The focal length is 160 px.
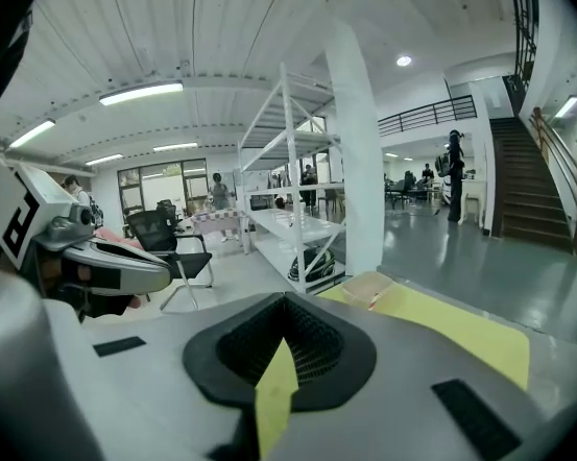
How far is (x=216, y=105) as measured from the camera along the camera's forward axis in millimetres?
2498

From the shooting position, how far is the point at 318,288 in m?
1.45

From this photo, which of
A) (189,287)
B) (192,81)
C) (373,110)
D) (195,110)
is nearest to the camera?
(373,110)

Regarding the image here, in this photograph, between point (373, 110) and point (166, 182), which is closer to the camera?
point (373, 110)

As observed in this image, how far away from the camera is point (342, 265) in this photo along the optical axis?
5.409ft

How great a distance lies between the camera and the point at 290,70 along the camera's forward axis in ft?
5.16

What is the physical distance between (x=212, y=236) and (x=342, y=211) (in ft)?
11.76

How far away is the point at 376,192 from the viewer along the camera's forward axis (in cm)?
112.7

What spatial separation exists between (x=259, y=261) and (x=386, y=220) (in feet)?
8.49

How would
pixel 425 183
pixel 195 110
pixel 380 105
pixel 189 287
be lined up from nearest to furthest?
pixel 189 287 < pixel 195 110 < pixel 425 183 < pixel 380 105

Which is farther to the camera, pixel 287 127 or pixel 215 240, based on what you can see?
pixel 215 240

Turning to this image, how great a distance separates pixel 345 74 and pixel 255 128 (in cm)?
129.1

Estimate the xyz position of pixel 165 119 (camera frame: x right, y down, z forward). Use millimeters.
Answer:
(-2756, -2429, 2448)

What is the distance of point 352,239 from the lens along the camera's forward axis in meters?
1.29

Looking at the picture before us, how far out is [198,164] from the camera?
15.188ft

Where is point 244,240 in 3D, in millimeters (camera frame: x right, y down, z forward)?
(-747, 175, 2640)

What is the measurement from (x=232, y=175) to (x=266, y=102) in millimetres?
4390

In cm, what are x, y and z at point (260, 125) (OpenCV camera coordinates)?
(-35.2, -131.9, 172.0)

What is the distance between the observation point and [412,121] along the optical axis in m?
4.20

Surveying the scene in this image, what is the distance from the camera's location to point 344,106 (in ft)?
3.25

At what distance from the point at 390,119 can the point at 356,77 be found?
21.072 feet

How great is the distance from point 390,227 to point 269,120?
2.52m

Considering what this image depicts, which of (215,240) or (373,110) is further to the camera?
(215,240)
